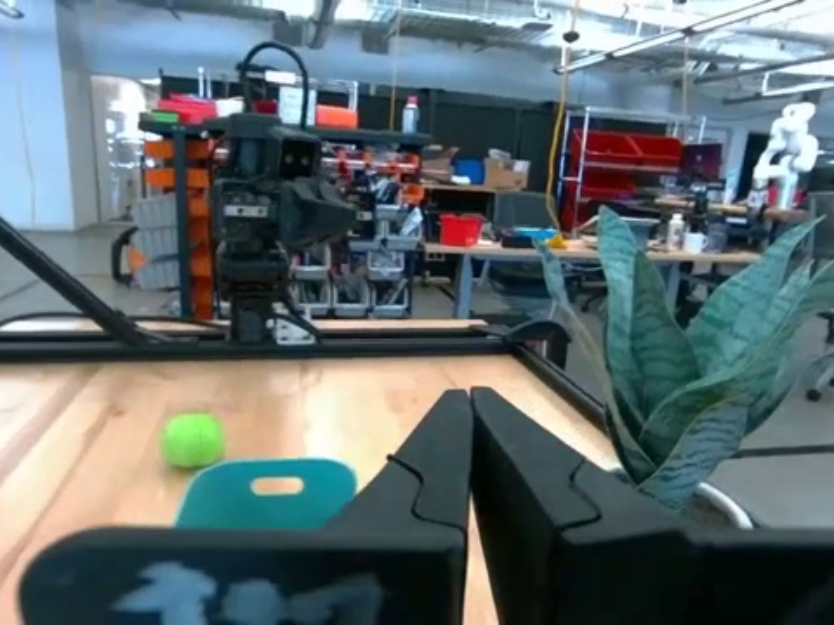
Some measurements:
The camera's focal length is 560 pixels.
wrist cam up-down from the gripper's centerline to the round lime-green fruit at x=193, y=441 (cm): down 20.4
gripper tip distance to the potted plant at x=704, y=358 (cm): 25.7
required lateral move for the round lime-green fruit at x=193, y=441: left
